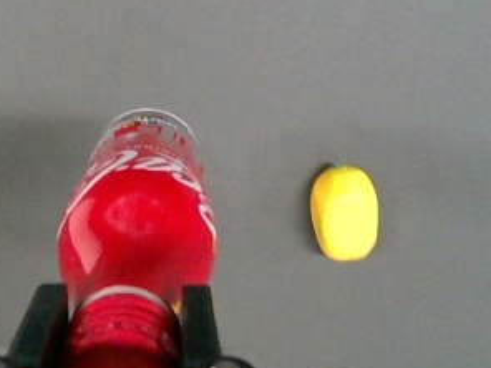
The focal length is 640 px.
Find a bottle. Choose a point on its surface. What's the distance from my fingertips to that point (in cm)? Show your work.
Where the fingertips would meet: pixel (115, 321), depth ≈ 15.5 cm
Bottle: pixel (138, 237), depth ≈ 17.7 cm
Ahead = object depth - fingertip depth = 17.7 - 15.5 = 2.2 cm
Right of the fingertips ≈ 0.5 cm
Down from the fingertips ≈ -1.6 cm
Straight-line distance = sqrt(ahead^2 + right^2 + down^2) = sqrt(2.2^2 + 0.5^2 + (-1.6)^2) = 2.8 cm
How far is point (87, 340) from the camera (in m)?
0.131
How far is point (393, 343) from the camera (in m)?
0.573
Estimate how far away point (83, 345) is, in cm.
13.0
